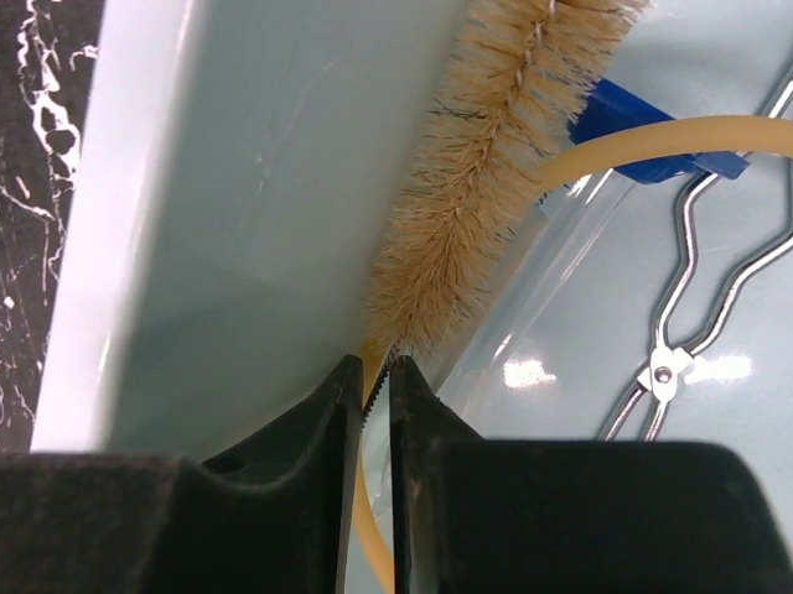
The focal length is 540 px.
> Would a block dropped immediately to the image-right of the amber rubber hose seen at <711, 133> crowd the space between the amber rubber hose seen at <711, 133> and the tan bristle brush seen at <533, 48>?
no
> If this photo were flipped horizontally, which side of the tan bristle brush seen at <533, 48> would the amber rubber hose seen at <711, 133> appear on, left or right?
left
